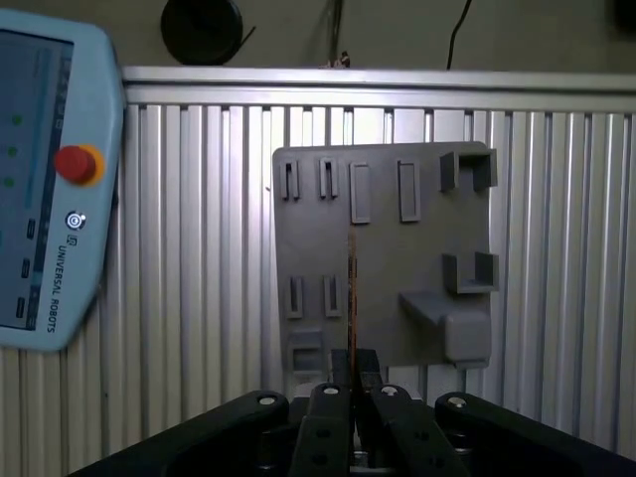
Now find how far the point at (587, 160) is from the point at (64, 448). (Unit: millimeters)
roughly 595 mm
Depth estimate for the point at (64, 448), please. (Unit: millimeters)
roughly 388 mm
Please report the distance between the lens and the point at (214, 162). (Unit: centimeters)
roughly 37.8 cm
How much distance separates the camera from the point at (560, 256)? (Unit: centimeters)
roughly 38.9 cm
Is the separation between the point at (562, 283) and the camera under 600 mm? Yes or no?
yes
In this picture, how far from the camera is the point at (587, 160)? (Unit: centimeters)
roughly 38.6 cm
